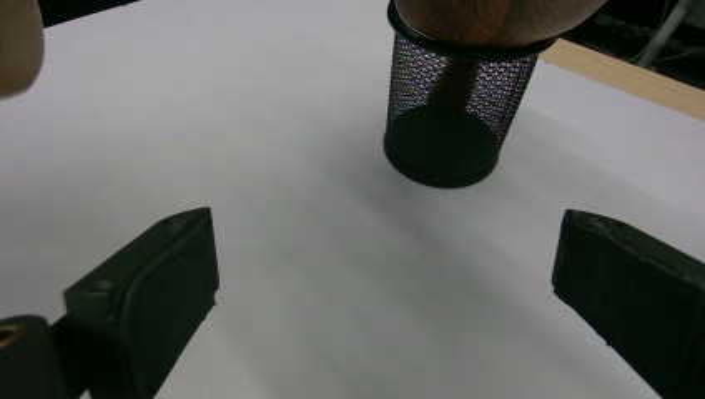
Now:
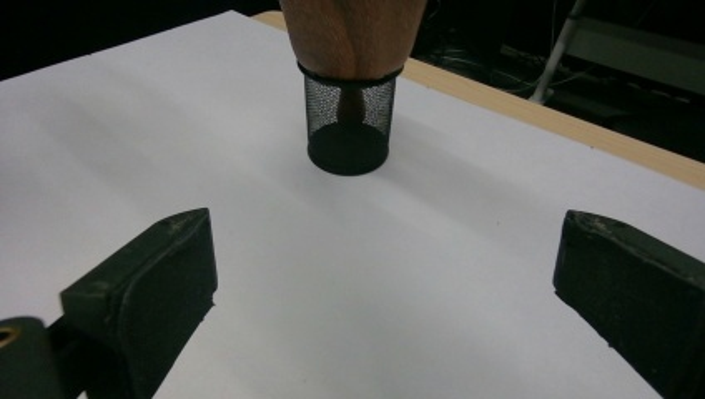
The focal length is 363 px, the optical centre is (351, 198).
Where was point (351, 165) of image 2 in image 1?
[441, 171]
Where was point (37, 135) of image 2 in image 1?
[51, 102]
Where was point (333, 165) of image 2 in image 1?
[415, 167]
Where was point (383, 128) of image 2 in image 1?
[496, 124]
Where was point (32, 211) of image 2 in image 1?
[26, 204]
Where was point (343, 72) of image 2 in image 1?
[464, 30]
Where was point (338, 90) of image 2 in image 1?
[442, 60]
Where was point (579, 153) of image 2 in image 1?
out of view
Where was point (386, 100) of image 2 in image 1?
[514, 80]
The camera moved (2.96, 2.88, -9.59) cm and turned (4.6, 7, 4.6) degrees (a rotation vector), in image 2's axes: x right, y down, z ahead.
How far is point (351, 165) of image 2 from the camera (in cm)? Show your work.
In image 1: (441, 171)
Lens distortion: small
With the camera's turn undone = (441, 171) rotated by (-4.6, -7, -4.6) degrees = (394, 195)
Parallax in x = 394 - 351 = 43 px
Pixels from centre = 394 - 351 = 43 px
Depth = (focal length × move right - pixels from centre × move ahead) / parallax = (363 × 2.96 - 43 × (-9.59)) / 43 = (1074.48 - (-412.37)) / 43 = 1486.85 / 43 = 34.6 cm
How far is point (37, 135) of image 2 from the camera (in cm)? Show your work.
In image 1: (51, 102)
Lens distortion: small
With the camera's turn undone = (51, 102) rotated by (-4.6, -7, -4.6) degrees = (-33, 152)
Parallax in x = -33 - 37 = -70 px
Pixels from centre = -33 - 351 = -384 px
Depth = (focal length × move right - pixels from centre × move ahead) / parallax = (363 × 2.96 - (-384) × (-9.59)) / (-70) = (1074.48 - 3682.56) / (-70) = -2608.08 / (-70) = 37.3 cm
